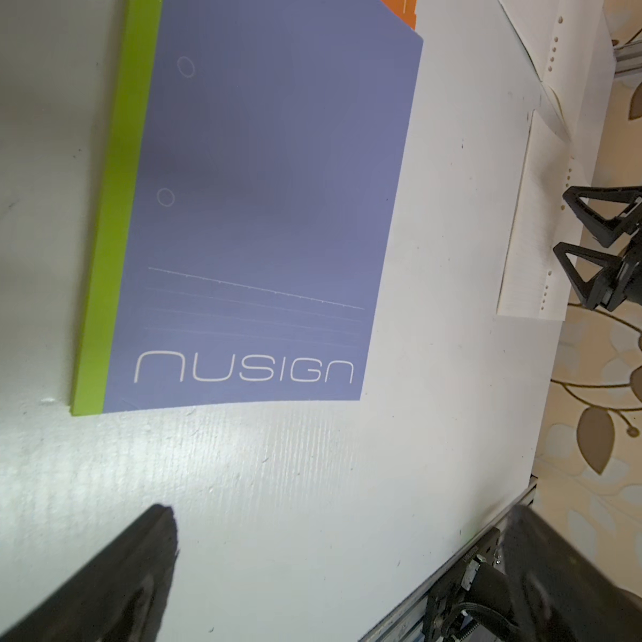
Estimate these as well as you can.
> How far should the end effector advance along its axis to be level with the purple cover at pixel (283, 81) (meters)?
Around 0.140 meters forward.
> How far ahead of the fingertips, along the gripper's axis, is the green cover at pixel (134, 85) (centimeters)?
9.0 centimeters more.
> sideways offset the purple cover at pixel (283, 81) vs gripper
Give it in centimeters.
It's 2.8 centimeters left.
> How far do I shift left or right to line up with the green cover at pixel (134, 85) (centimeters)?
7.6 centimeters left, approximately.
